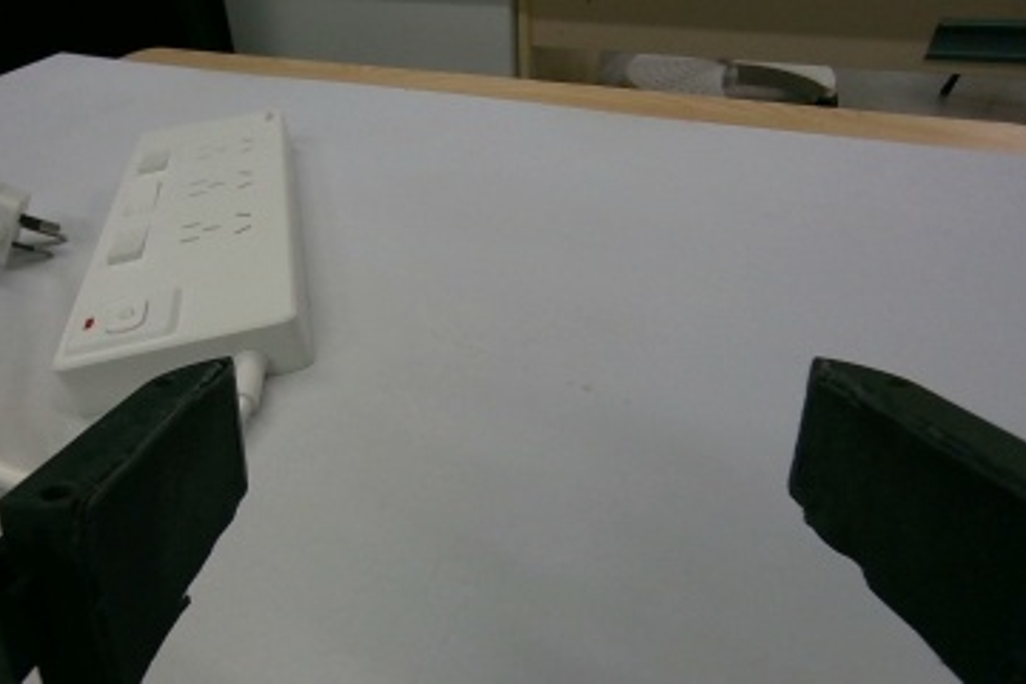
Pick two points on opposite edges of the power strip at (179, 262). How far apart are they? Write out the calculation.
Real size ≈ 8.8 cm
Edges: (83, 279), (297, 243)
Apparent size = √((297 − 83)² + (279 − 243)²) = 217 px
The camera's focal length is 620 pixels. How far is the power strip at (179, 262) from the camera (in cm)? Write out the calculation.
Distance = focal length × real size / apparent size = 620 × 8.8 / 217 = 25.1 cm
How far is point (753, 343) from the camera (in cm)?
22.6
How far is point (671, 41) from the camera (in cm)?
134.0
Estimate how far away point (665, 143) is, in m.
0.354
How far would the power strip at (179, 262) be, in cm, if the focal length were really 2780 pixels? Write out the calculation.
Distance = focal length × real size / apparent size = 2780 × 8.8 / 217 = 112.7 cm
